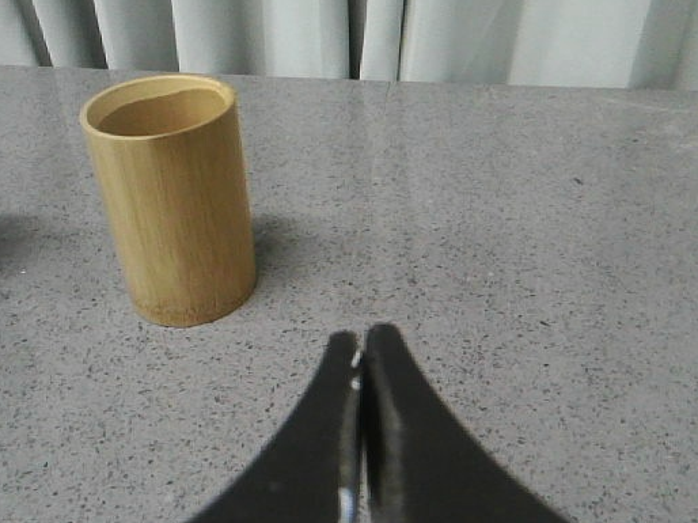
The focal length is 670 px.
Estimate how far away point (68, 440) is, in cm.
33.3
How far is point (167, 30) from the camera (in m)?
0.753
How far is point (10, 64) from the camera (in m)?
0.752
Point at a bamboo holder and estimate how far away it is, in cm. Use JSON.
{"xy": [151, 124], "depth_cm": 40.0}
